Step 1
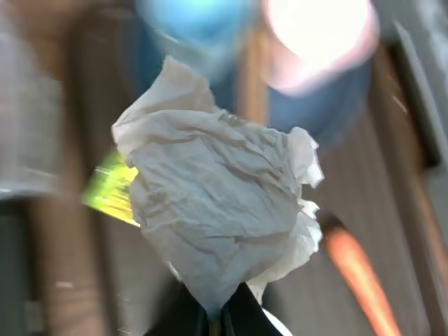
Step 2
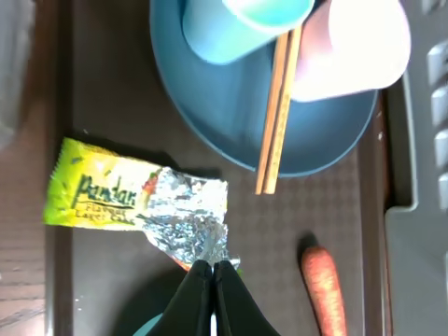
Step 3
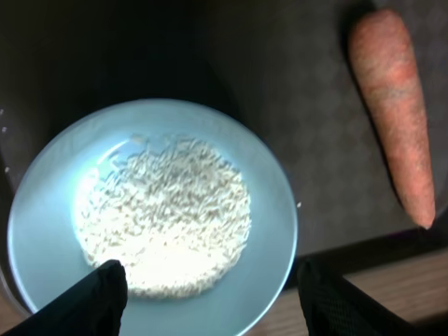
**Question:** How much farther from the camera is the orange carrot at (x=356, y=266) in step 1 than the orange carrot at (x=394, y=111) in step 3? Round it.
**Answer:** 4 inches

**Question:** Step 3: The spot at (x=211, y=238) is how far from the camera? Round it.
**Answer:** 6 inches

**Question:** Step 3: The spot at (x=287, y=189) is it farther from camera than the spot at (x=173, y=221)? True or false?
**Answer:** false

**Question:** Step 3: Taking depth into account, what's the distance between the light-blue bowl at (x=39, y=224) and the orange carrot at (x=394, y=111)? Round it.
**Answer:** 7 inches

